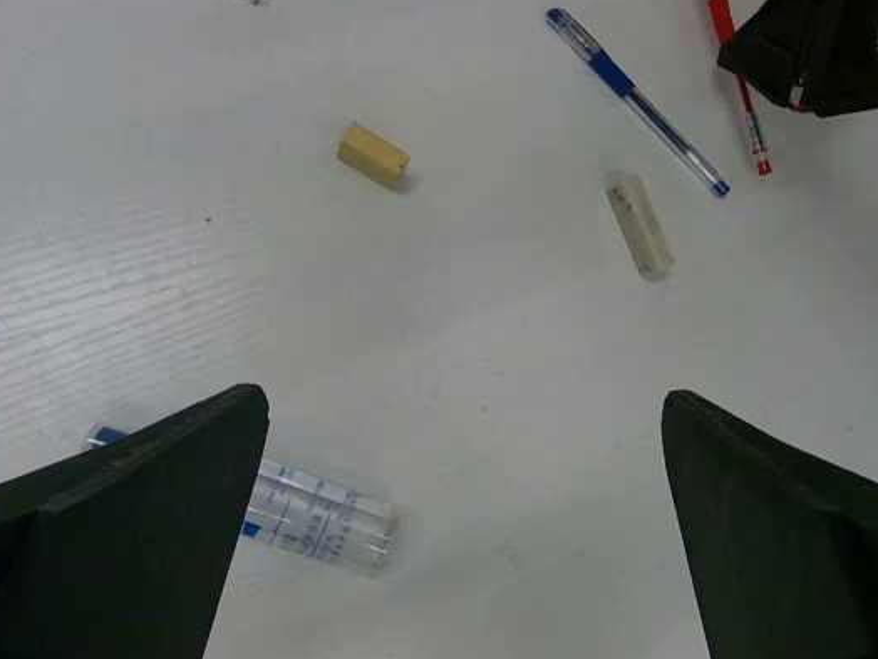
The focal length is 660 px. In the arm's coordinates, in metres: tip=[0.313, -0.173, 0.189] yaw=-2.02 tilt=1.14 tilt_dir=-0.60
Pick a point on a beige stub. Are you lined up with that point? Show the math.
Beige stub: pixel (366, 151)
Going straight down, the gripper lands at: (357, 438)
Error right in the picture: about -0.007 m
Error up in the picture: about 0.133 m
Picture right, in the arm's axes = (cos(yaw), sin(yaw)) = (cos(-2.02), sin(-2.02)) = (-0.434, -0.901)
Picture up, in the arm's axes = (-sin(yaw), cos(yaw)) = (0.901, -0.434)
Move = error right * picture right + error up * picture up = -0.007 * (-0.434, -0.901) + 0.133 * (0.901, -0.434) = (0.123, -0.051) m
Target = tip + move = (0.313, -0.173) + (0.123, -0.051) = (0.436, -0.224) m
Length of the move = sqrt(0.123^2 + (-0.051)^2) = 0.133 m
Lined up (within 0.02 m)? 0.133 >= 0.02, so no
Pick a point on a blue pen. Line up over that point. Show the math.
Blue pen: pixel (560, 20)
Going straight down, the gripper lands at: (357, 438)
Error right in the picture: about 0.100 m
Error up in the picture: about 0.238 m
Picture right, in the arm's axes = (cos(yaw), sin(yaw)) = (cos(-2.02), sin(-2.02)) = (-0.434, -0.901)
Picture up, in the arm's axes = (-sin(yaw), cos(yaw)) = (0.901, -0.434)
Move = error right * picture right + error up * picture up = 0.100 * (-0.434, -0.901) + 0.238 * (0.901, -0.434) = (0.171, -0.193) m
Target = tip + move = (0.313, -0.173) + (0.171, -0.193) = (0.484, -0.366) m
Length of the move = sqrt(0.171^2 + (-0.193)^2) = 0.258 m
Lined up already (within 0.02 m)? 0.258 >= 0.02, so no
